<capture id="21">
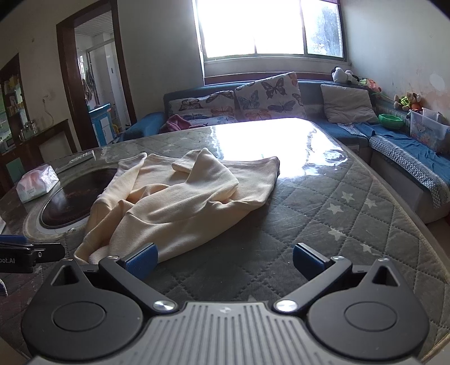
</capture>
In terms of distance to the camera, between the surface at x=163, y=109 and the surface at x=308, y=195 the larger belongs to the surface at x=163, y=109.
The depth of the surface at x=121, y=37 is 4.9 ft.
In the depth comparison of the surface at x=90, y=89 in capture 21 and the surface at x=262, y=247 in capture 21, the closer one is the surface at x=262, y=247 in capture 21.
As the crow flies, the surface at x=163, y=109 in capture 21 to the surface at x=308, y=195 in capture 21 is 6.6 ft.
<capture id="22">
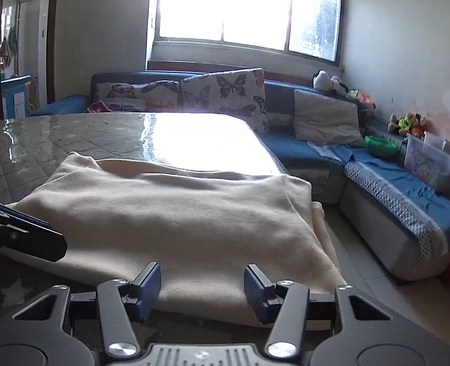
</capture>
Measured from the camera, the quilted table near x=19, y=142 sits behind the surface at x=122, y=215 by 0.7 ft.
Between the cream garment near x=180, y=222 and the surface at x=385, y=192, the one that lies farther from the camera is the surface at x=385, y=192.
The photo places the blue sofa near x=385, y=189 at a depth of 4.1 ft.
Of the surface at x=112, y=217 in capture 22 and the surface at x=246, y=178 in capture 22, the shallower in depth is the surface at x=112, y=217 in capture 22.
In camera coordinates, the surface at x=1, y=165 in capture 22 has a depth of 1.0 ft.
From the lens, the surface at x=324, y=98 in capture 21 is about 5.8 ft away.
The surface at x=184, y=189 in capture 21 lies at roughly 1.0 ft from the camera.
